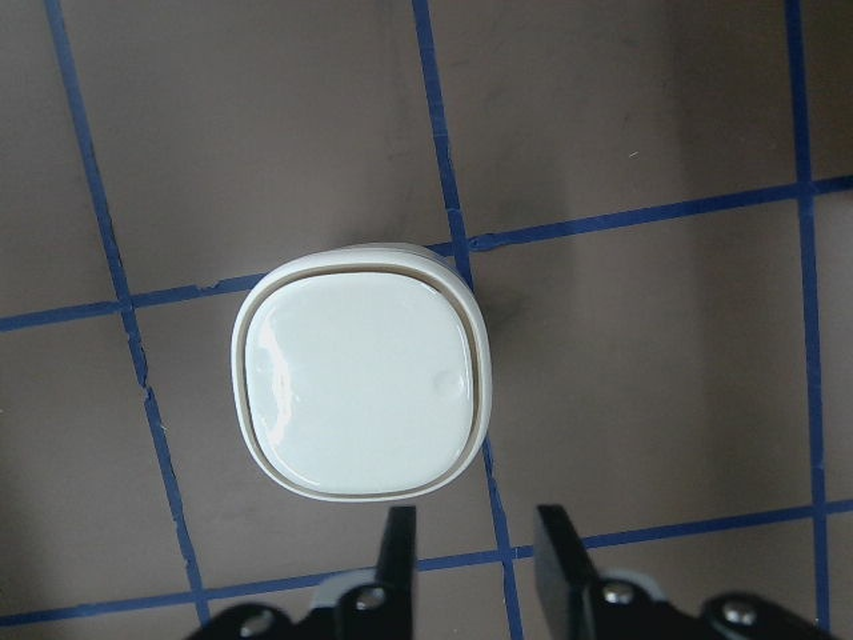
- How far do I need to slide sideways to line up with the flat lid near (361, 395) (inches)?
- 1.8 inches to the left
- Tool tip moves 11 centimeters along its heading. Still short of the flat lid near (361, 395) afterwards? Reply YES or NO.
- YES
